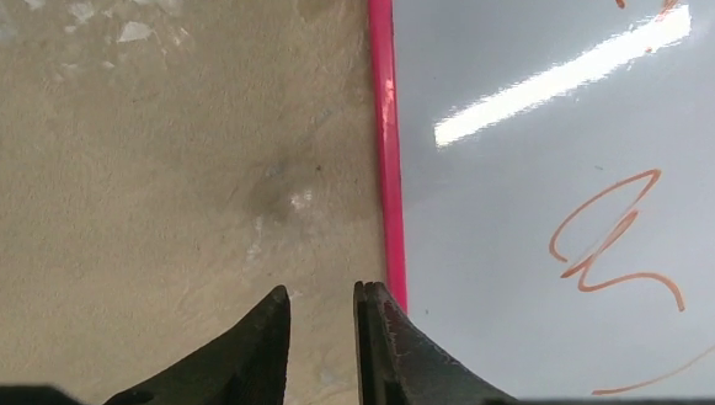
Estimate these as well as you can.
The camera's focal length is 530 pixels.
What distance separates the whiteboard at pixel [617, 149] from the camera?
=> 16.3 cm
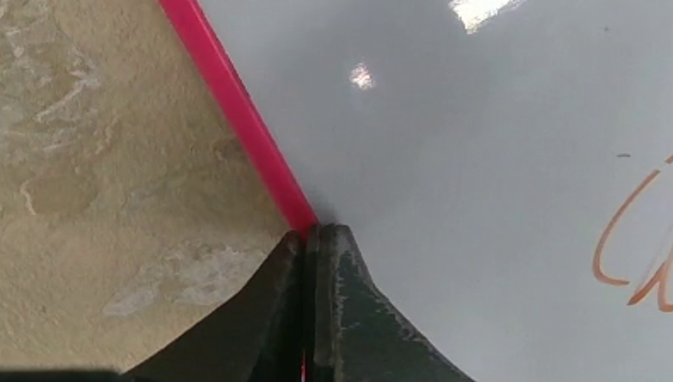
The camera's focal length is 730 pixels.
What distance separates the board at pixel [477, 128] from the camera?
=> 14.3 cm
